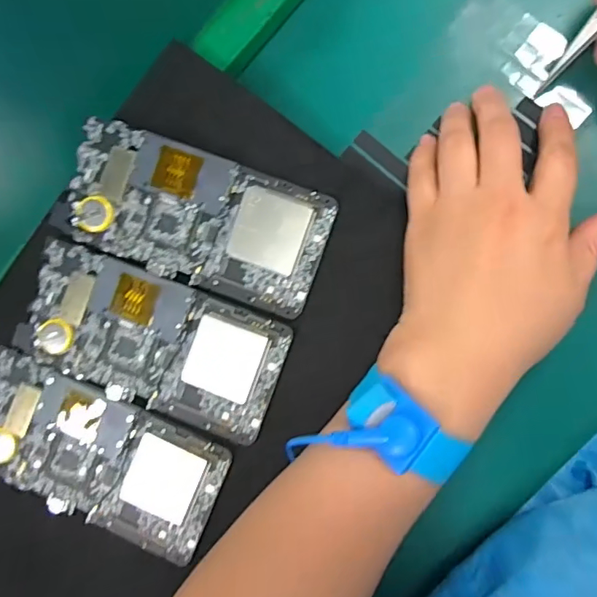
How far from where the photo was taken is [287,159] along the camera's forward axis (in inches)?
11.17

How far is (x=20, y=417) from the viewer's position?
1.048ft

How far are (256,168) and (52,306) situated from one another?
14.6cm

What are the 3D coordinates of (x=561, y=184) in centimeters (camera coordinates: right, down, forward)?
(12.7, -5.5, 22.2)

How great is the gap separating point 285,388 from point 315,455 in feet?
0.190

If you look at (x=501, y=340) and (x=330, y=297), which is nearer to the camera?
(x=501, y=340)

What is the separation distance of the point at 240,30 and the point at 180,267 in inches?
5.75

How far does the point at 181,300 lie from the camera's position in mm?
293

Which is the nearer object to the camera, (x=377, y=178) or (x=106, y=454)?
(x=377, y=178)

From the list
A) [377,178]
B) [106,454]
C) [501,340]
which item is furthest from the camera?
[106,454]

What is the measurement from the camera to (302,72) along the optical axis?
0.957 ft

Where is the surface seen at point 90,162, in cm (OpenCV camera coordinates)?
(-11.9, -8.0, 29.5)

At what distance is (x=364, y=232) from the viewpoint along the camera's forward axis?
27.6 cm

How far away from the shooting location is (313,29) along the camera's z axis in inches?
11.52

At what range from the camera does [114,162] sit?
0.292 metres

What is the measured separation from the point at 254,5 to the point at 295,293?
174 mm

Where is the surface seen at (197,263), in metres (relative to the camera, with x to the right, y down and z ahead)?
(-0.057, -0.021, 0.292)

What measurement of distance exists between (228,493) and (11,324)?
0.163m

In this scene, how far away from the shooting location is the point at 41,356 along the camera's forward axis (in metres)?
0.315

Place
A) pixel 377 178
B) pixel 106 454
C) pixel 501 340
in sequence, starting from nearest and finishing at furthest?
pixel 501 340
pixel 377 178
pixel 106 454

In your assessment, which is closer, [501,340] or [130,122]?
[501,340]

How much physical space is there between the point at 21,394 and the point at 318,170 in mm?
220

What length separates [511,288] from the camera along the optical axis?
21.1 cm
